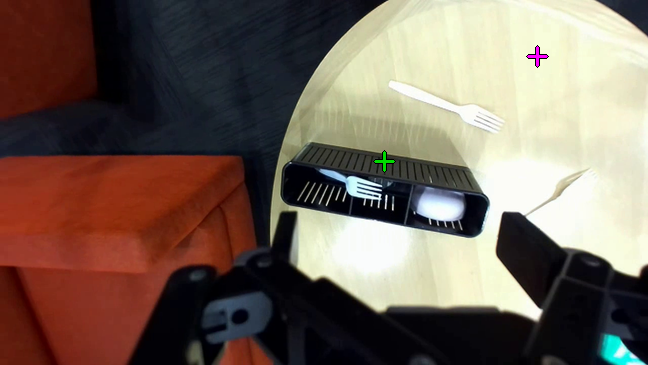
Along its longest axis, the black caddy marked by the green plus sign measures 10.2 inches.
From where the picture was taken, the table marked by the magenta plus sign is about 18.5 inches away.
